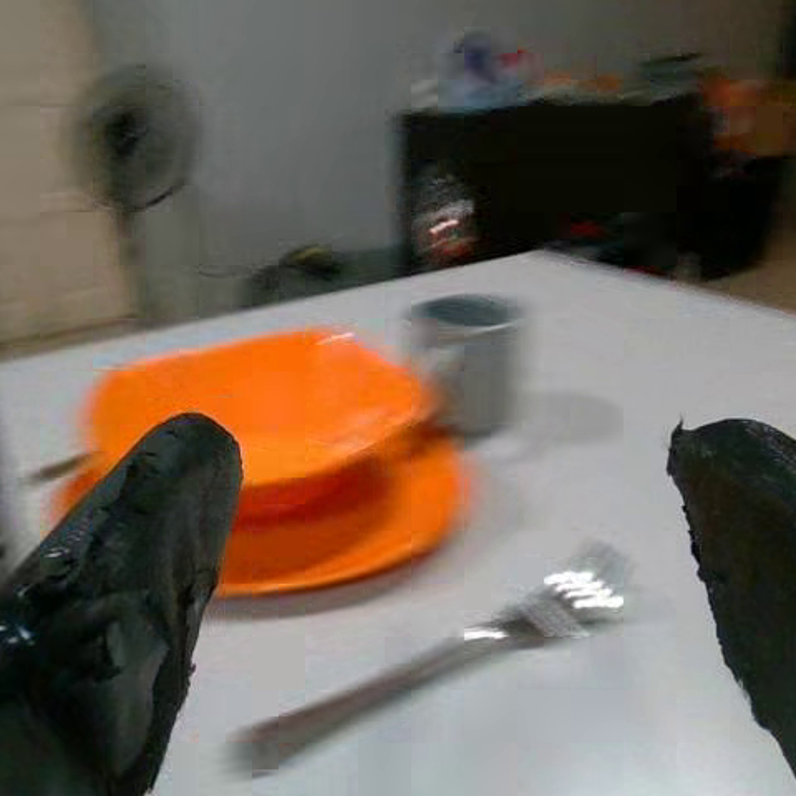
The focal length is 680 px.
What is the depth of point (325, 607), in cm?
34.7
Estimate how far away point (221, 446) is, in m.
0.093
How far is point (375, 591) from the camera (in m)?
0.355
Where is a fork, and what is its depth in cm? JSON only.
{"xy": [445, 654], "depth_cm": 31.4}
